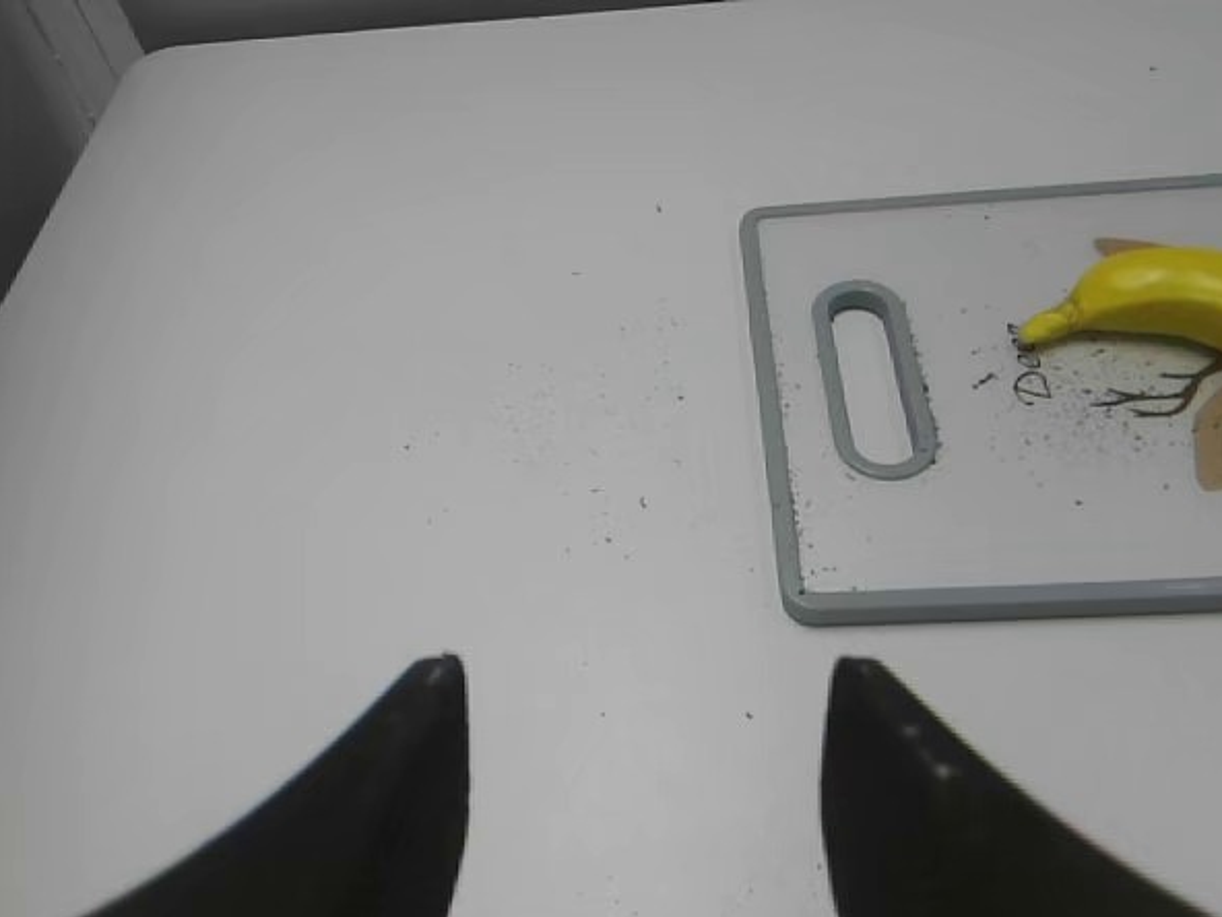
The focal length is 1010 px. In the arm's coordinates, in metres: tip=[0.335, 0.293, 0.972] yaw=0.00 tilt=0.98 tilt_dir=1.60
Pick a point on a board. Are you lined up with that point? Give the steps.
Board: at (993, 538)
Going straight down, the gripper lands: below the picture
Gap right in the picture ~ 0.124 m
Gap up in the picture ~ 0.155 m
Picture right, in the arm's axes = (cos(yaw), sin(yaw)) = (cos(0.00), sin(0.00)) = (1.000, 0.000)
Picture up, in the arm's axes = (-sin(yaw), cos(yaw)) = (0.000, 1.000)
Move = gap right * picture right + gap up * picture up = 0.124 * (1.000, 0.000) + 0.155 * (0.000, 1.000) = (0.124, 0.155) m
Goal = tip + move = (0.335, 0.293) + (0.124, 0.155) = (0.459, 0.448) m
Distance to move = sqrt(0.124**2 + 0.155**2) = 0.198 m
Lined up (within 0.02 m)? 0.198 >= 0.02, so no
